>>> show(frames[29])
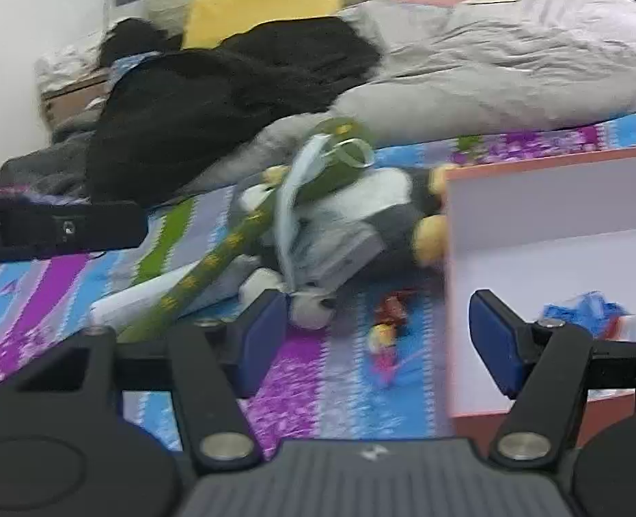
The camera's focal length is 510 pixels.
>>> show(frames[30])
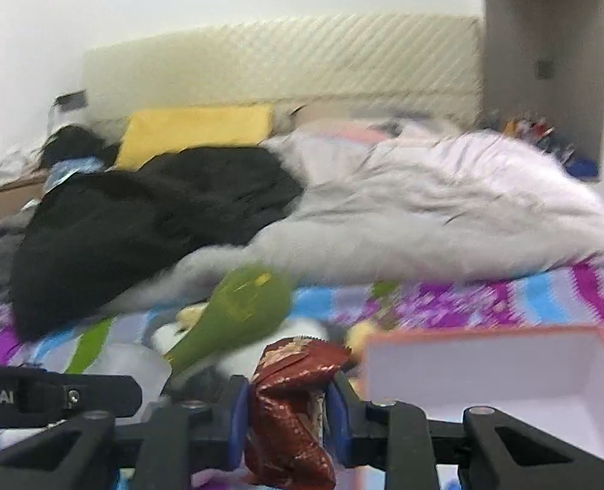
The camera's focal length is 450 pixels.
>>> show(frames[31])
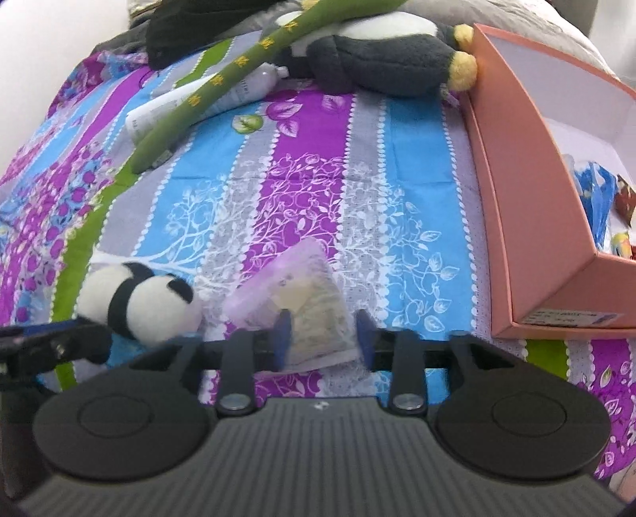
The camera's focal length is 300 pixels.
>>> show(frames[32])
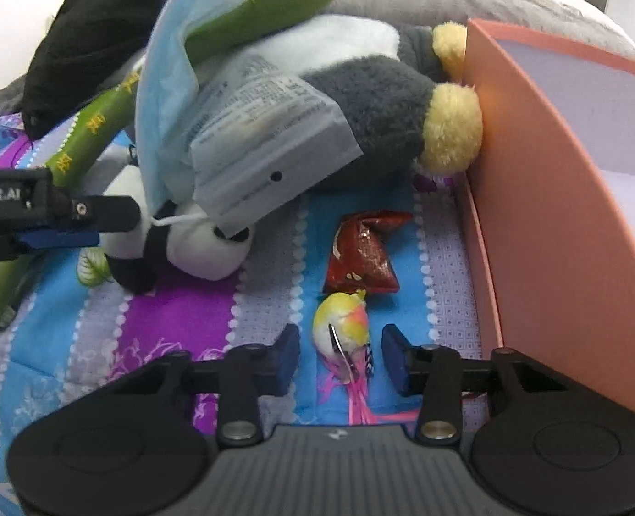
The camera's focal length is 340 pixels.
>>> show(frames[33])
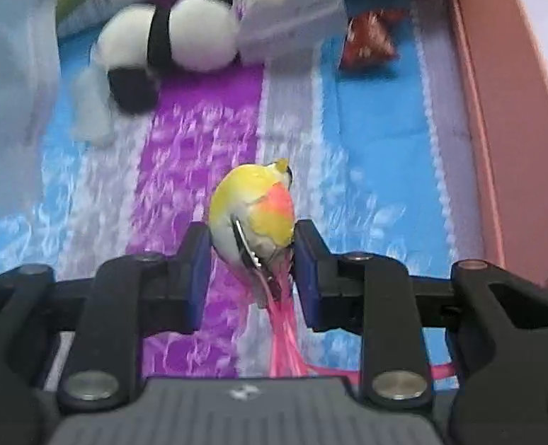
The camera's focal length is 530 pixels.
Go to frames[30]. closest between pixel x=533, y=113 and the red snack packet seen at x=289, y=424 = red snack packet seen at x=289, y=424
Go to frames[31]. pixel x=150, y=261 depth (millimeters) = 248
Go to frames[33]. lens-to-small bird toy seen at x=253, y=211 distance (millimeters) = 137
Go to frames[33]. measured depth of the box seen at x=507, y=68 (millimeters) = 234
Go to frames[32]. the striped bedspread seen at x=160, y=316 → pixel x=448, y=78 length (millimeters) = 259
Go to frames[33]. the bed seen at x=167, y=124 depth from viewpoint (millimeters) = 353
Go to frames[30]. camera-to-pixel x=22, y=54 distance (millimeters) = 1865
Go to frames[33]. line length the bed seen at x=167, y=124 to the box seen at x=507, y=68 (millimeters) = 224
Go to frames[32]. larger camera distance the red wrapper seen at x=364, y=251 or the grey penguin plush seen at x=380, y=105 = red wrapper
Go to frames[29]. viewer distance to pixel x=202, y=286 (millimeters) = 607
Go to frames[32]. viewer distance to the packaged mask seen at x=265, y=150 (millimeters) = 147
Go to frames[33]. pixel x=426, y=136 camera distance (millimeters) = 320
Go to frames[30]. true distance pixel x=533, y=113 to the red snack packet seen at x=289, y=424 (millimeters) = 2281
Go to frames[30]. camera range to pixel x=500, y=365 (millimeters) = 506
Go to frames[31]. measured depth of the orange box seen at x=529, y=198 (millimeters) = 161
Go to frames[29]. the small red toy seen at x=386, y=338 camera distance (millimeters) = 521
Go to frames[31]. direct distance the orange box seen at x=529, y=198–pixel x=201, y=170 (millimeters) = 314
